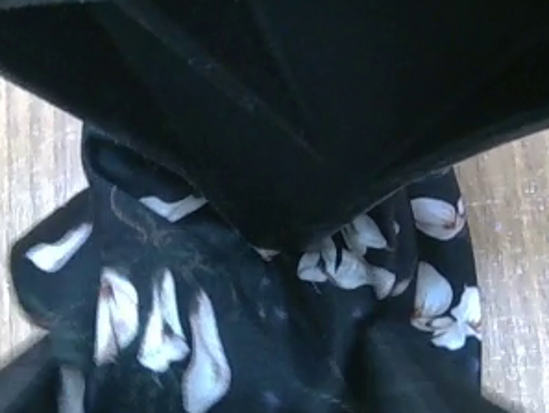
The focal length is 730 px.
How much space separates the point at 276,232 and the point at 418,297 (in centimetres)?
3.8

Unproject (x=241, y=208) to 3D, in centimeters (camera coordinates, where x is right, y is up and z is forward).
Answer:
(-0.5, 0.0, 11.3)

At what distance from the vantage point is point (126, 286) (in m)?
0.119

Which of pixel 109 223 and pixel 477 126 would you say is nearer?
pixel 477 126

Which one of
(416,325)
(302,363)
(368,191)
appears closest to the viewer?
(368,191)

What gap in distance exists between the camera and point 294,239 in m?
0.119

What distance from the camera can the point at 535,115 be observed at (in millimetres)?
68

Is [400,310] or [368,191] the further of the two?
[400,310]

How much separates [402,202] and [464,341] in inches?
1.33

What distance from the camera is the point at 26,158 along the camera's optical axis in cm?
16.8

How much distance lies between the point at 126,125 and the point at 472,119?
42mm

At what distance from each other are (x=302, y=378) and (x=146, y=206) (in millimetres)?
39

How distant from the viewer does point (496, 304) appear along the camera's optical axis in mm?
153

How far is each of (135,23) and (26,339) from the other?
104 millimetres

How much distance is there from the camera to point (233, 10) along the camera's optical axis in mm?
72

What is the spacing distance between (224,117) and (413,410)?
0.045 m

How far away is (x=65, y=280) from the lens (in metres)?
0.129

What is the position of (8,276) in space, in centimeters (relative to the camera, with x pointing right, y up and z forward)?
(-6.1, -1.6, 16.5)

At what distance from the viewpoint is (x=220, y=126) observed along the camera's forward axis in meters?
0.094

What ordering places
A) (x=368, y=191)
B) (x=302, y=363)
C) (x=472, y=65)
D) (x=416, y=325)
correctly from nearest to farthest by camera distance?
(x=472, y=65)
(x=368, y=191)
(x=302, y=363)
(x=416, y=325)

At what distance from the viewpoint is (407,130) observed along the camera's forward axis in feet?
0.274

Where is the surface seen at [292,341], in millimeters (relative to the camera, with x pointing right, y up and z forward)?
(3, -22, 120)

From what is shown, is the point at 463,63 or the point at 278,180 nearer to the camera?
the point at 463,63
